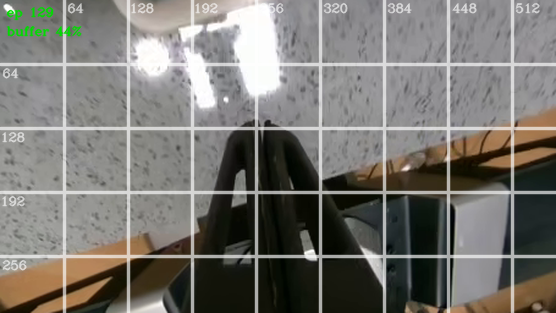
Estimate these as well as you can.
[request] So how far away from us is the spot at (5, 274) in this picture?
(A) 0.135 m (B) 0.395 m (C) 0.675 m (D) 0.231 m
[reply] D
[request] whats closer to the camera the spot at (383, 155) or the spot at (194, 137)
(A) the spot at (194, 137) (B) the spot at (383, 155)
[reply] A
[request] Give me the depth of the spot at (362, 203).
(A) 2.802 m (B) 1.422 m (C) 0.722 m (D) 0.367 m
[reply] D
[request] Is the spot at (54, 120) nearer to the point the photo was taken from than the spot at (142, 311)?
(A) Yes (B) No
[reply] A
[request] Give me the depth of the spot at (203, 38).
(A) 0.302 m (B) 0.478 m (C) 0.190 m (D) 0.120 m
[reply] C
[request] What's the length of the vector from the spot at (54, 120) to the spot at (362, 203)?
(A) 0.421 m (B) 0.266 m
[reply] B
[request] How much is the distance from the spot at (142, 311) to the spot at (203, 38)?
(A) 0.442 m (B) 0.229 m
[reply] B
